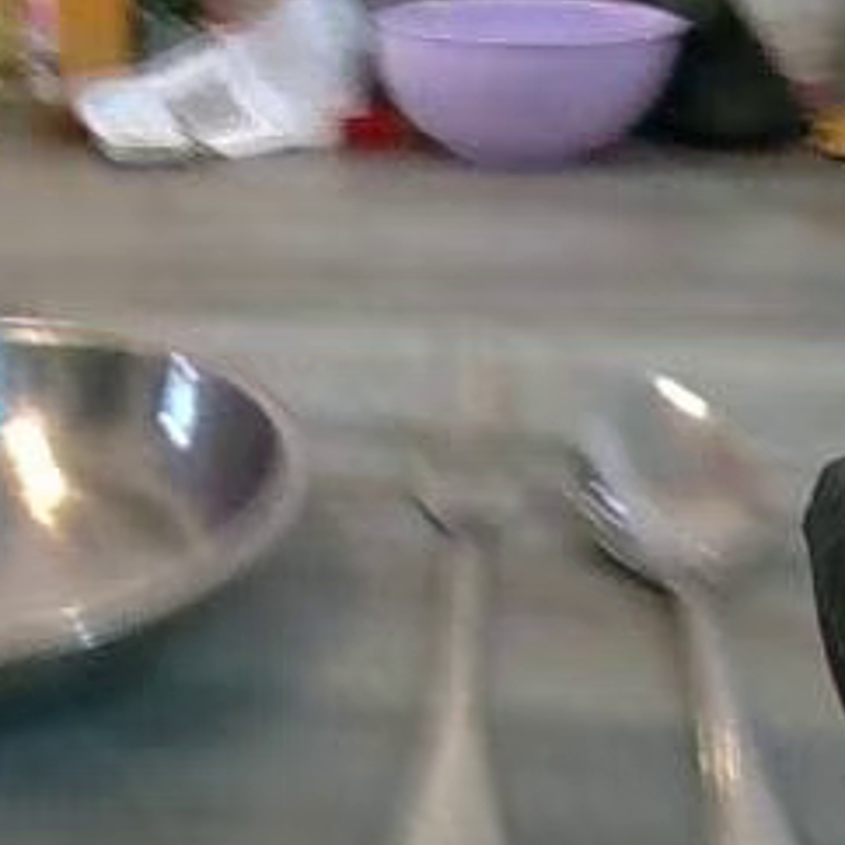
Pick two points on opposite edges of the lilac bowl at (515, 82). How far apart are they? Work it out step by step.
True size ≈ 12.5 cm
Endpoints: (385, 82), (665, 82)
Size in pixels = 665 - 385 = 280 px
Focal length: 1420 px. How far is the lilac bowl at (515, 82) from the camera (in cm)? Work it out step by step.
Distance from the camera = focal length × true size / size in pixels = 1420 × 12.5 / 280 = 63.4 cm
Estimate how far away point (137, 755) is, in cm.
25.6
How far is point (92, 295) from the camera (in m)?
0.49
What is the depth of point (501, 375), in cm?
41.7
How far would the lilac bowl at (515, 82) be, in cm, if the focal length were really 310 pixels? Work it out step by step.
Distance from the camera = focal length × true size / size in pixels = 310 × 12.5 / 280 = 13.8 cm
